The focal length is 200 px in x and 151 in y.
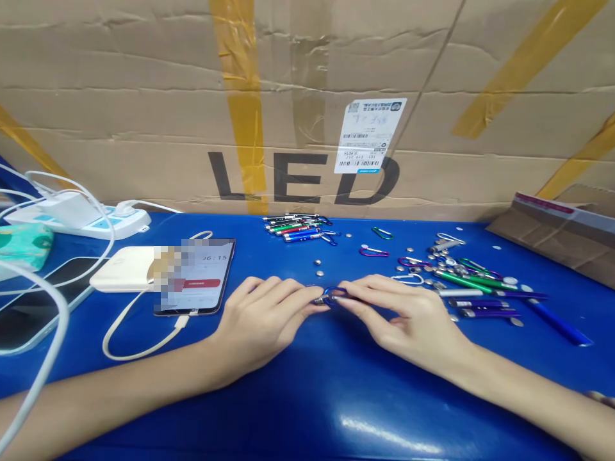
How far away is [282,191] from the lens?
0.389 meters

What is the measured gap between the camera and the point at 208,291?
239 mm

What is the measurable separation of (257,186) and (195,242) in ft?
0.576

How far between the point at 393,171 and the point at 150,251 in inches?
16.29

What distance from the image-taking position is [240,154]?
1.074ft

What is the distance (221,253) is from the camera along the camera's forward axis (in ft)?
0.981

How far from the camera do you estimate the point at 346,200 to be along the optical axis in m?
0.411

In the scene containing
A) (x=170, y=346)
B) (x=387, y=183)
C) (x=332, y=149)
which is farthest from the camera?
(x=387, y=183)

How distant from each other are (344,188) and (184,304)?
348 mm

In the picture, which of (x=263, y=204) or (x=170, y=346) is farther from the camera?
(x=263, y=204)

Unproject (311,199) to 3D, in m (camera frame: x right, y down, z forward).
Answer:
(0.005, -0.081, 0.407)

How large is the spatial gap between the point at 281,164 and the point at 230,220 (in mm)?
182

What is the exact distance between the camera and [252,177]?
36.2 centimetres

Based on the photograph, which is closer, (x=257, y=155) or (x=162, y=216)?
(x=257, y=155)

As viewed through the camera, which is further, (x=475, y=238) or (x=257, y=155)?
(x=475, y=238)

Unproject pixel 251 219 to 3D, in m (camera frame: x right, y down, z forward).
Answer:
(-0.120, -0.030, 0.414)

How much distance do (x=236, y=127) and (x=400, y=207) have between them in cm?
35.1

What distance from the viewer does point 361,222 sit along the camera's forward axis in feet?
1.438

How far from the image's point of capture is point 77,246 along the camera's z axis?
1.046ft

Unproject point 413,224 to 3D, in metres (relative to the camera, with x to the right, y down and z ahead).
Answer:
(0.214, -0.016, 0.446)

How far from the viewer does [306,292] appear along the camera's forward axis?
176 millimetres

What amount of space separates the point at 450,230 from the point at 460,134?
22.5 cm

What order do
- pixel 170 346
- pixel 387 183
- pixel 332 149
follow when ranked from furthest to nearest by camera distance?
pixel 387 183, pixel 332 149, pixel 170 346
